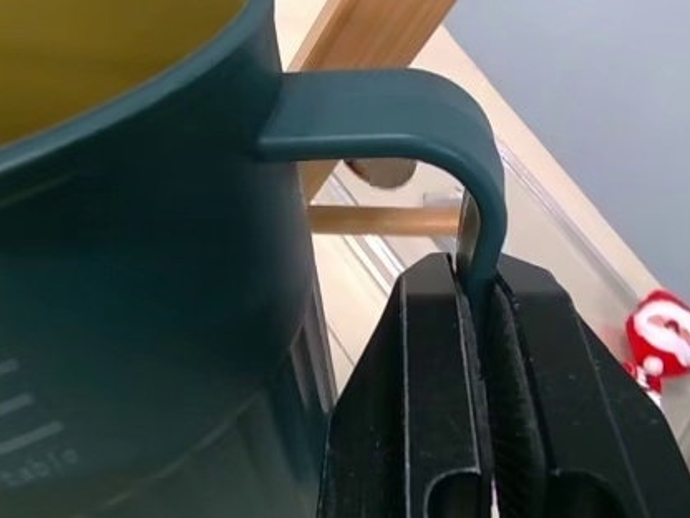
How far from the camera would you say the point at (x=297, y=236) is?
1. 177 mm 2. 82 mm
2
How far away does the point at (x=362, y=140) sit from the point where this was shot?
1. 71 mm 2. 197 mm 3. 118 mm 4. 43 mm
1
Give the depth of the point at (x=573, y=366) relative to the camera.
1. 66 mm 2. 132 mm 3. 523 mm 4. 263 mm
1
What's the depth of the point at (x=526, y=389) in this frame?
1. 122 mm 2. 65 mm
2
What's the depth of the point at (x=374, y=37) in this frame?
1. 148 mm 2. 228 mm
1
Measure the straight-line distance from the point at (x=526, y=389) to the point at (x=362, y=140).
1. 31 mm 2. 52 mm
1
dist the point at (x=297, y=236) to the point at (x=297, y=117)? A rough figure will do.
16 mm
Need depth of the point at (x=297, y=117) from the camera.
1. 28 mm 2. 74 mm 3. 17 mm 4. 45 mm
2
